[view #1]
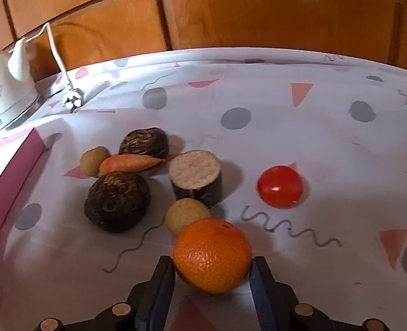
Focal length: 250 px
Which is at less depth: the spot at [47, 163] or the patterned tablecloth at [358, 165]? patterned tablecloth at [358, 165]
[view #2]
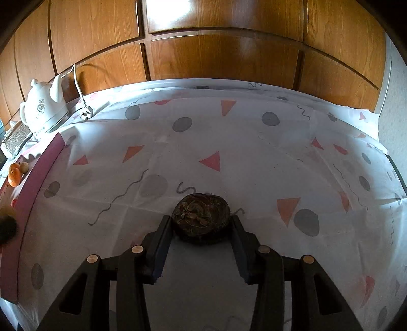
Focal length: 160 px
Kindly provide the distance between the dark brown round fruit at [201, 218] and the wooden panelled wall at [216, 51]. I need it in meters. 0.359
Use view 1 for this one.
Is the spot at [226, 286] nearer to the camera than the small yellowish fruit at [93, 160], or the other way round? spot at [226, 286]
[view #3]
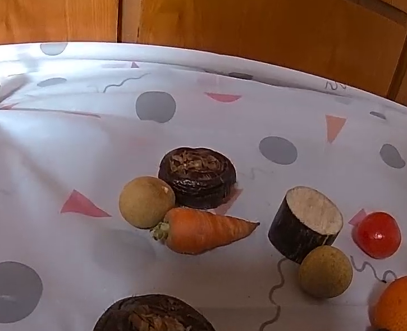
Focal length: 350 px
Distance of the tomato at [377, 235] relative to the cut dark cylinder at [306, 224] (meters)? 0.060
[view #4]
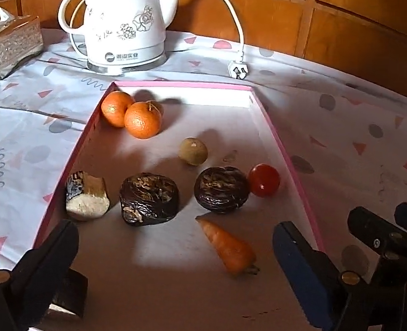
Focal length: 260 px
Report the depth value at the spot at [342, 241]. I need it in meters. 0.198
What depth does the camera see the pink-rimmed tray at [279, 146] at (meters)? 0.241
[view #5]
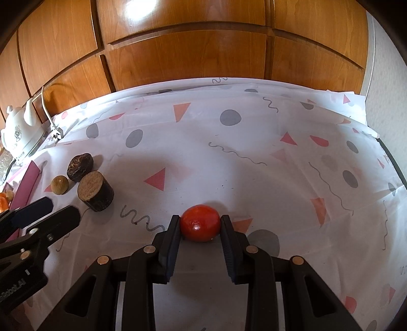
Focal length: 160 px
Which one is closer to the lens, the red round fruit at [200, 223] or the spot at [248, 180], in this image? red round fruit at [200, 223]
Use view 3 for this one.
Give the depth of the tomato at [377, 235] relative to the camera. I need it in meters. 0.185
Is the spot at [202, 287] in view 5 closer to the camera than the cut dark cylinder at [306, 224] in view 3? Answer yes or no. Yes
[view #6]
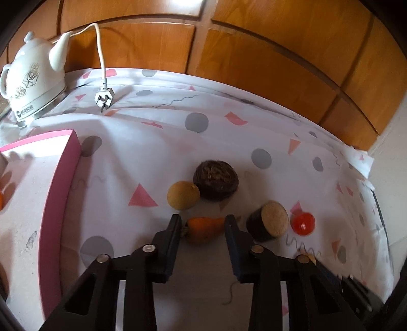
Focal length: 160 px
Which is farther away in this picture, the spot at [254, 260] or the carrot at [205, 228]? carrot at [205, 228]
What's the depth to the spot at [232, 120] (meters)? 0.202
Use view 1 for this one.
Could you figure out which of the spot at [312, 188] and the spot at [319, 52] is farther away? spot at [319, 52]
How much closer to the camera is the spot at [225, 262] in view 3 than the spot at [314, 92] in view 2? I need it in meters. 0.132
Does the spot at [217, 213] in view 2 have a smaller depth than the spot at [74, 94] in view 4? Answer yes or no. Yes
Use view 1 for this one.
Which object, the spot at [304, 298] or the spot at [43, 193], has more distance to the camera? spot at [43, 193]
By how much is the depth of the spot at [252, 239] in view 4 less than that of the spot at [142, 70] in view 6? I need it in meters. 0.044
